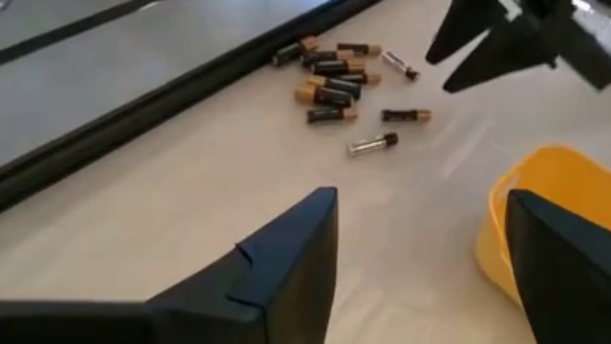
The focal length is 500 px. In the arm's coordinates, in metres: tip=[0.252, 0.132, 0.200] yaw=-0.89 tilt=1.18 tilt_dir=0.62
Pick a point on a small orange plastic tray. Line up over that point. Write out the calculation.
Small orange plastic tray: at (558, 174)
Spot straight below the gripper: below the picture
Error right in the picture ~ 0.152 m
Error up in the picture ~ 0.172 m
Picture right, in the arm's axes = (cos(yaw), sin(yaw)) = (cos(-0.89), sin(-0.89)) = (0.629, -0.777)
Picture up, in the arm's axes = (-sin(yaw), cos(yaw)) = (0.777, 0.629)
Move = error right * picture right + error up * picture up = 0.152 * (0.629, -0.777) + 0.172 * (0.777, 0.629) = (0.229, -0.010) m
Target = tip + move = (0.252, 0.132) + (0.229, -0.010) = (0.481, 0.122) m
Length of the move = sqrt(0.229**2 + (-0.010)**2) = 0.229 m
Already lined up (within 0.02 m)? 0.229 >= 0.02, so no
